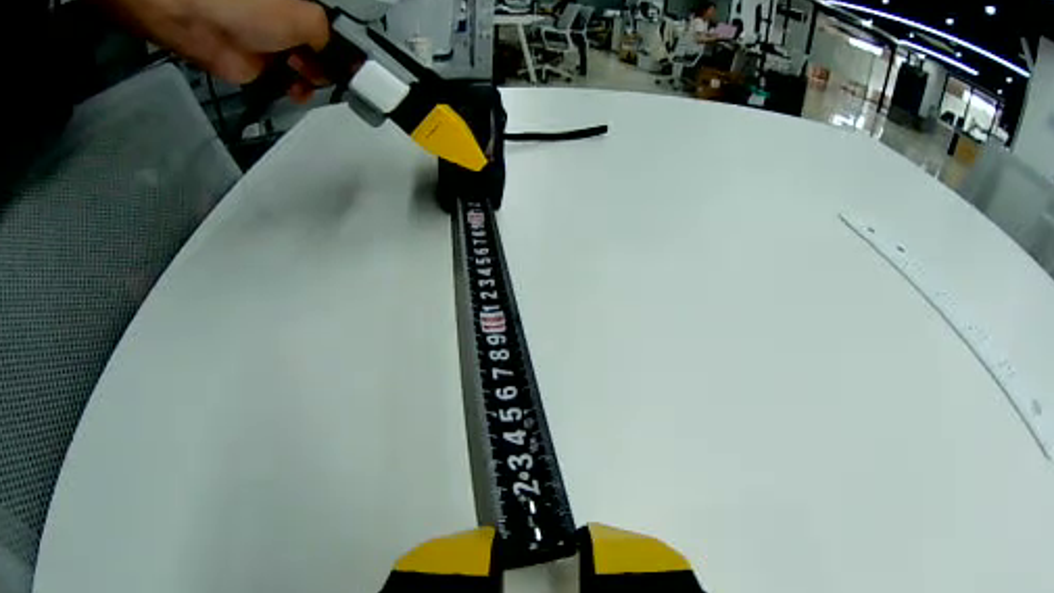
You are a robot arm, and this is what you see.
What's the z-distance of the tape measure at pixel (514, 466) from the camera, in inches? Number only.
5.4

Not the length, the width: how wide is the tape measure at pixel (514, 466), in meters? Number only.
0.028

